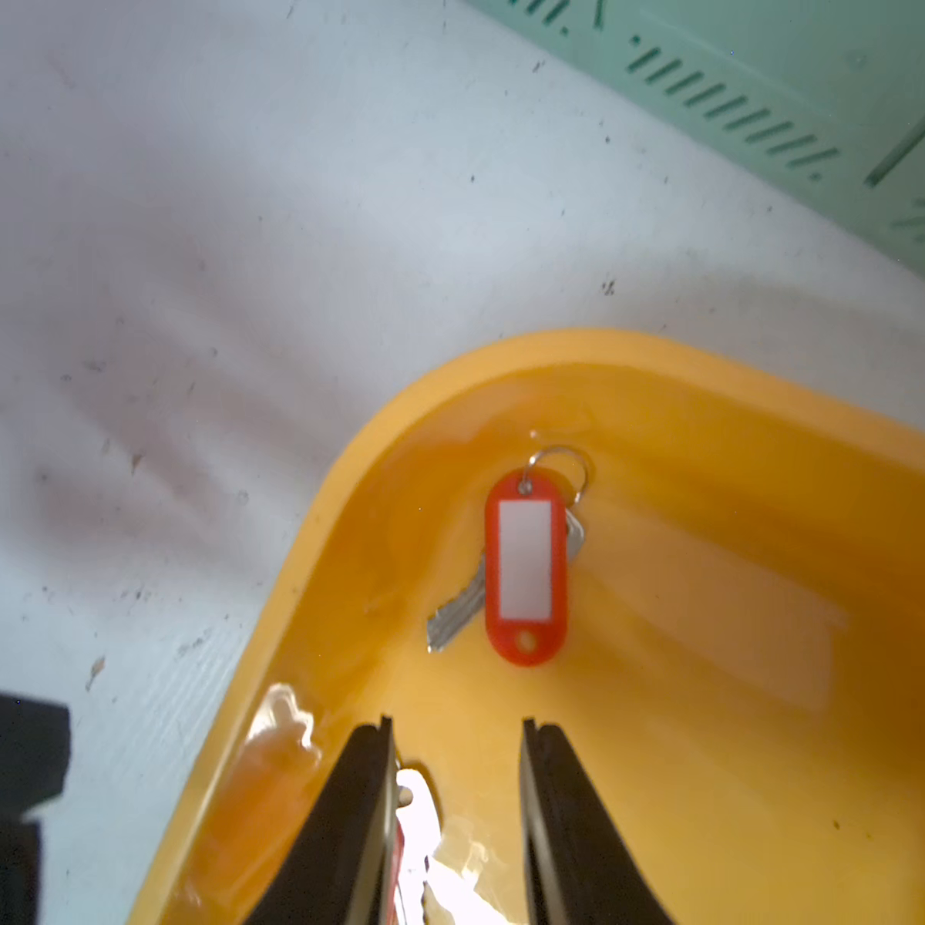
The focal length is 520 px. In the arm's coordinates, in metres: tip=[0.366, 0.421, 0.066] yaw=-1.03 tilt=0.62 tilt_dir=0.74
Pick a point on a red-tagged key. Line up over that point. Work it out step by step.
Red-tagged key: at (525, 506)
Spot straight below the gripper: (494, 686)
Gap right in the image ≈ 0.009 m
Gap up in the image ≈ 0.046 m
Image right, in the arm's axes = (cos(yaw), sin(yaw)) = (cos(-1.03), sin(-1.03)) = (0.515, -0.857)
Image up, in the arm's axes = (-sin(yaw), cos(yaw)) = (0.857, 0.515)
Move = gap right × image right + gap up × image up = 0.009 × (0.515, -0.857) + 0.046 × (0.857, 0.515) = (0.044, 0.016) m
Target = tip + move = (0.366, 0.421) + (0.044, 0.016) = (0.410, 0.437) m
Length of the move = √(0.044² + 0.016²) = 0.047 m
Lined up already (within 0.02 m)? 0.047 ≥ 0.02, so no
